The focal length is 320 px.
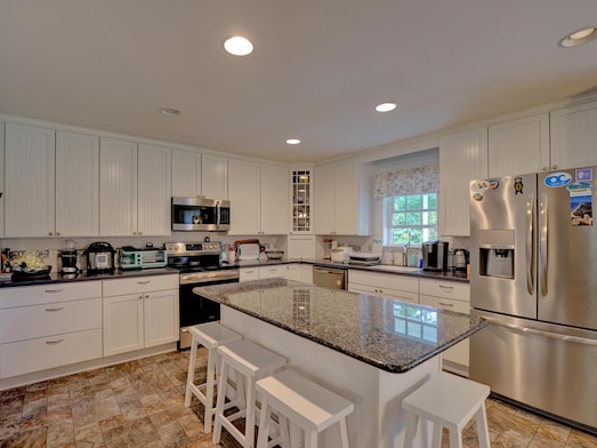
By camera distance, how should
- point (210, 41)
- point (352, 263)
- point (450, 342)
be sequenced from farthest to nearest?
point (352, 263)
point (210, 41)
point (450, 342)

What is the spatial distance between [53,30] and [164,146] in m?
2.11

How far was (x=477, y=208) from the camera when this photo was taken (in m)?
2.74

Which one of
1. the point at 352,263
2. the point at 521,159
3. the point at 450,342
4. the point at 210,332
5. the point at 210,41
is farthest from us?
the point at 352,263

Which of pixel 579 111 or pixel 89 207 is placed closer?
pixel 579 111

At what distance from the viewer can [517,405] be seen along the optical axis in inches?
99.0

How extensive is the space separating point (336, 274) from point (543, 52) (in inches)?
113

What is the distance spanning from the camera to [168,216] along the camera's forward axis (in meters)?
3.75

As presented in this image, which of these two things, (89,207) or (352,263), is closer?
(89,207)

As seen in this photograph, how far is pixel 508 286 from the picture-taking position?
100 inches

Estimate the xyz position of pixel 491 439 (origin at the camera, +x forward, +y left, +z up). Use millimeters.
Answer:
(2109, -1244, -1398)

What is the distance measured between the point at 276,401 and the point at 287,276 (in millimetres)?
3114

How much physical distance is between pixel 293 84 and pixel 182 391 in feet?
8.45

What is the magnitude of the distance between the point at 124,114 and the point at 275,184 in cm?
234

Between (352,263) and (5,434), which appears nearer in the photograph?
(5,434)

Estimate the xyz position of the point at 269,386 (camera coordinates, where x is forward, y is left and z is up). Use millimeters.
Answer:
(1456, 136, -757)

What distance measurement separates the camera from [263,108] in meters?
2.73

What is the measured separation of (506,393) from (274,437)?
1.86 meters

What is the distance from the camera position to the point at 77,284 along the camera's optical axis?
9.23ft

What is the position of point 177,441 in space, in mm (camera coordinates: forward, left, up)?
(1954, 774, -1386)

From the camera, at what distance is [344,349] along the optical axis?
1245 millimetres

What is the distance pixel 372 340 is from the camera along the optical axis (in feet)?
4.47

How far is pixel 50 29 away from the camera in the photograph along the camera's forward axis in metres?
1.62
